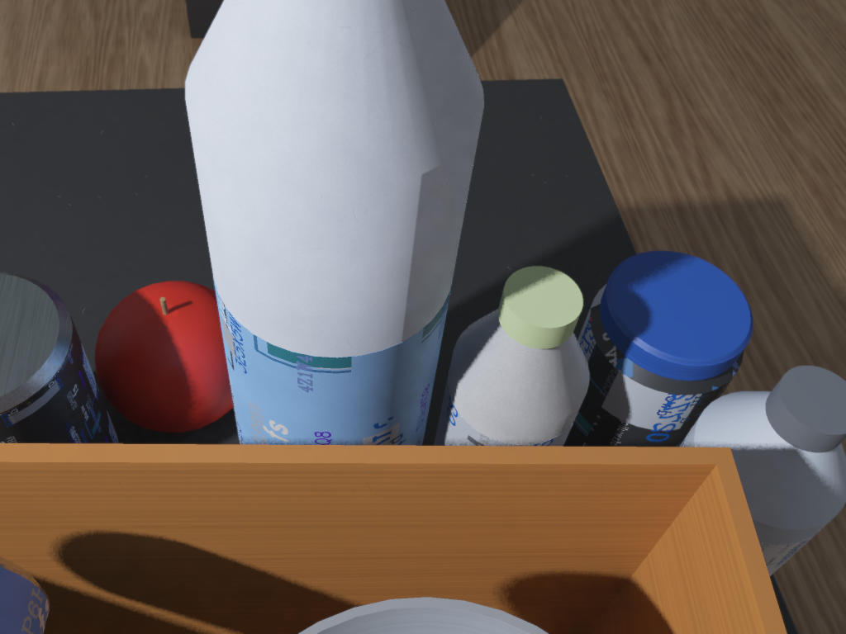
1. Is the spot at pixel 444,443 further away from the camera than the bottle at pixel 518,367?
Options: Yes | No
Yes
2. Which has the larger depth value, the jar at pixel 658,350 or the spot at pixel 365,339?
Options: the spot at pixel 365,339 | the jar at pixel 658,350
the jar at pixel 658,350
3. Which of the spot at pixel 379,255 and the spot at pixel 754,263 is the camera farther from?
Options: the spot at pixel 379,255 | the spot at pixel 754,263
the spot at pixel 754,263
